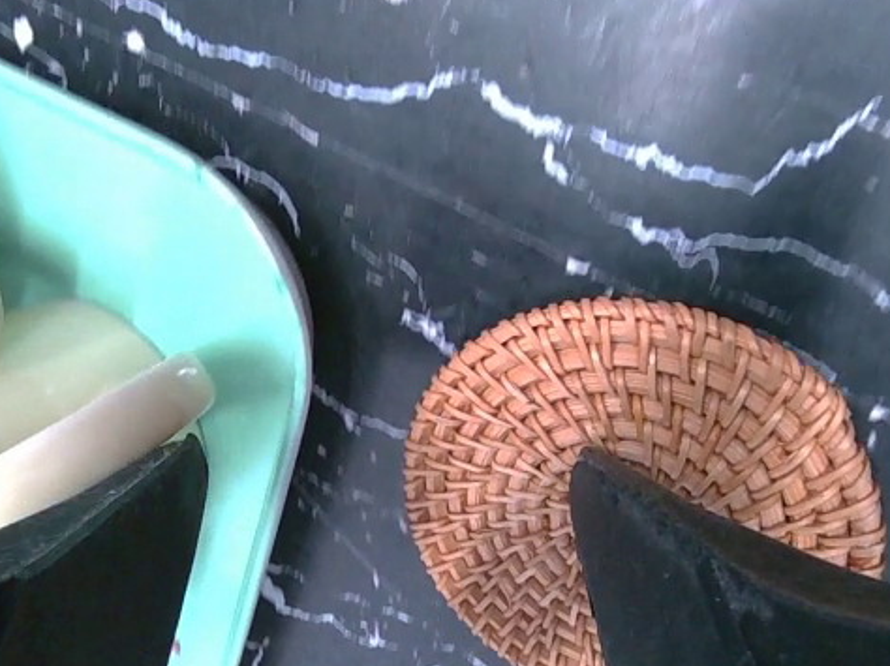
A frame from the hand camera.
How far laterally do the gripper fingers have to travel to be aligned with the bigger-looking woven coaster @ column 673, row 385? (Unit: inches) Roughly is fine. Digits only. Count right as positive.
2
